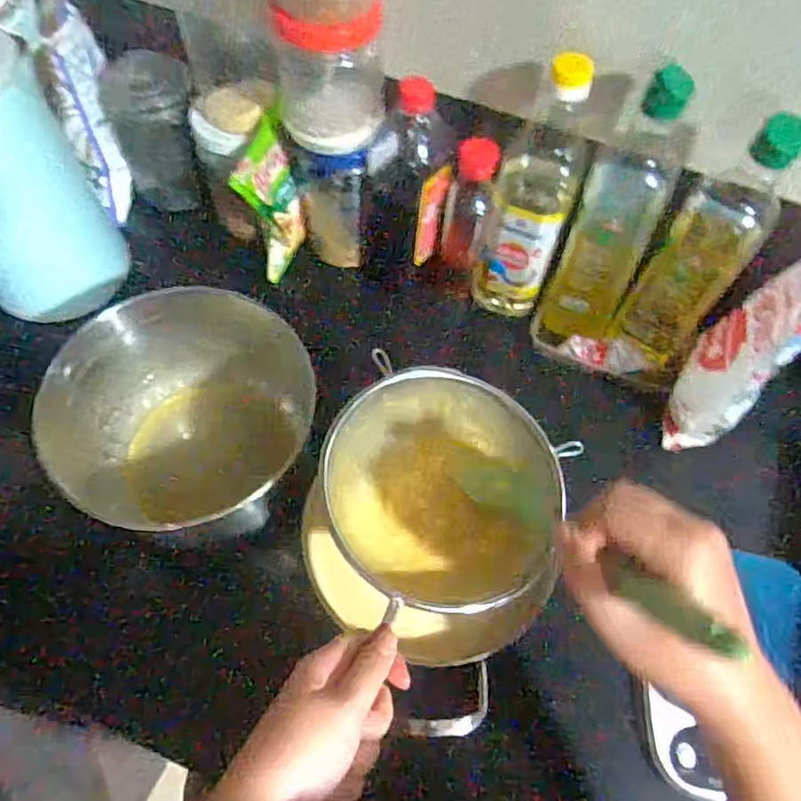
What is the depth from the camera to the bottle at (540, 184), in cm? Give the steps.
Edge pixels: (577, 52), (498, 314)
Actual size across the line of sight: about 27.4 cm
Size in pixels = sqrt((577 - 498)^2 + (314 - 52)^2) = 274 px
Focal length: about 620 px
Distance = focal length * actual size / size in pixels = 620 * 27.4 / 274 = 62.0 cm
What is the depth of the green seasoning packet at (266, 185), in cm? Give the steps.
Edge pixels: (271, 107), (277, 283)
Actual size across the line of sight: about 19.5 cm
Size in pixels = sqrt((277 - 271)^2 + (283 - 107)^2) = 176 px
Distance = focal length * actual size / size in pixels = 620 * 19.5 / 176 = 68.7 cm
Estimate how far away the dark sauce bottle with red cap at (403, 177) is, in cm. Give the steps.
Edge pixels: (415, 75), (395, 277)
Actual size across the line of sight: about 20.8 cm
Size in pixels = sqrt((415 - 395)^2 + (277 - 75)^2) = 203 px
Distance = focal length * actual size / size in pixels = 620 * 20.8 / 203 = 63.5 cm
